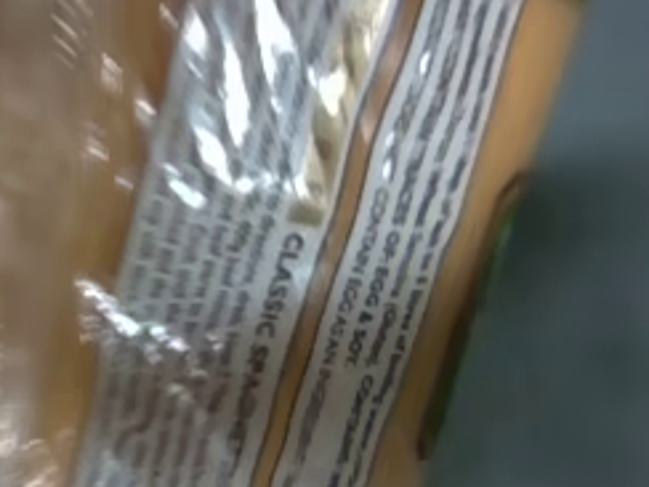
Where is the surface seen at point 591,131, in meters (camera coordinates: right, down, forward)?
(0.033, -0.014, 0.120)

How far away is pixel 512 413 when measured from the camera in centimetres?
12.7

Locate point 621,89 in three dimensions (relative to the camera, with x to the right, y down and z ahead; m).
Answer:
(0.036, -0.019, 0.119)

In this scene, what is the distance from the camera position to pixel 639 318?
12.5 centimetres

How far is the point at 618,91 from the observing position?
119 mm

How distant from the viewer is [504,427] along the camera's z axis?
12.7 cm

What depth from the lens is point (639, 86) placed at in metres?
0.119

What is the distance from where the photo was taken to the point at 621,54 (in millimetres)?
118

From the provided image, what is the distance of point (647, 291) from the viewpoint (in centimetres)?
12.5

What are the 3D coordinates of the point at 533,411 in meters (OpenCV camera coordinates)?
(0.028, 0.023, 0.127)

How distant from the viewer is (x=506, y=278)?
123 mm

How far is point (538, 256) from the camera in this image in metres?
0.123
